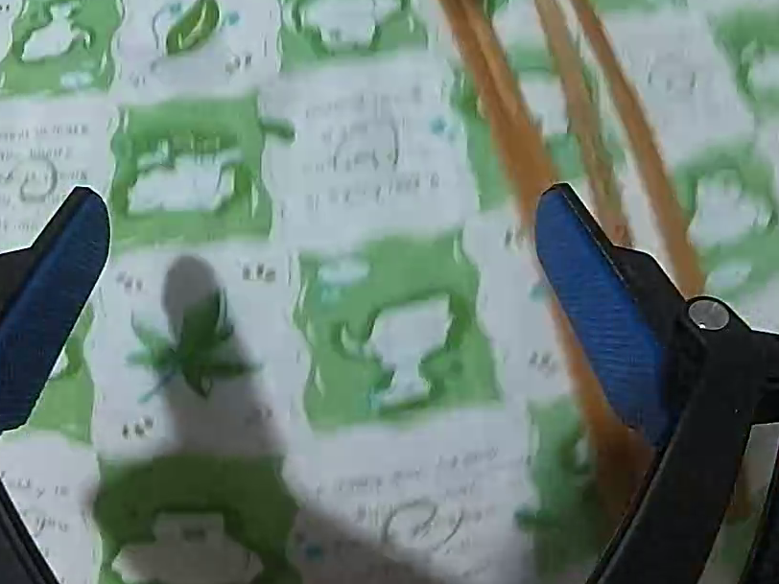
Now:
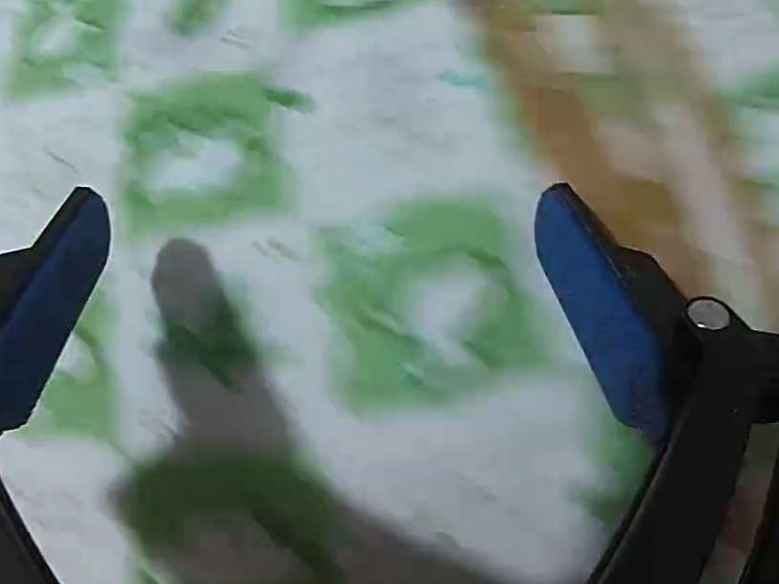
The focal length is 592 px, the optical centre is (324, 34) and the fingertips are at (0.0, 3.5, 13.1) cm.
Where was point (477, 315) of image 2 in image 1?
[443, 350]
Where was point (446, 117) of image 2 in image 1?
[426, 162]
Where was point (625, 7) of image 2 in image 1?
[599, 74]
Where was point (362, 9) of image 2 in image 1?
[353, 50]
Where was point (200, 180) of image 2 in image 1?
[185, 198]
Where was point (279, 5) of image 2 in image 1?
[273, 36]
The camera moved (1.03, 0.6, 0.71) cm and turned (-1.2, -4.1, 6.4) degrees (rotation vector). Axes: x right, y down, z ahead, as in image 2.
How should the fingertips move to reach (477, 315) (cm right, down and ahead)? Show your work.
Same point in image 1: (443, 350)
Lens distortion: too large to triangulate
Estimated depth ≈ 10.7 cm
Right of the camera ≈ 3.1 cm
Down from the camera ≈ 5.7 cm
Offset = (right, down, depth) − fingertips = (3.1, 5.7, 10.7) − (0.0, 3.5, 13.1) = (3.1, 2.2, -2.4) cm
Between the fingers? maybe
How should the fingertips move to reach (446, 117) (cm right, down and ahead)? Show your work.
Same point in image 1: (426, 162)
Lens distortion: small
Without the rotation = (426, 162) rotated by (1.2, 4.1, -6.4) degrees = (483, 136)
Disparity in x = 483 − 446 = 37 px
Pixels from centre = 483 − 324 = 159 px
Depth = (focal length × move right − pixels from centre × move ahead) / disparity = (592 × 1.03 − 159 × 0.71) / 37 = (609.76 − 112.89) / 37 = 496.87 / 37 = 13.4 cm
Right of the camera = (x − centre x) × depth / focal length = (446 − 324) × 13.4 / 592 = 2.8 cm
Down from the camera = (y − centre y) × depth / focal length = (117 − 34) × 13.4 / 592 = 1.9 cm
Offset = (right, down, depth) − fingertips = (2.8, 1.9, 13.4) − (0.0, 3.5, 13.1) = (2.8, -1.6, 0.3) cm
Between the fingers? maybe
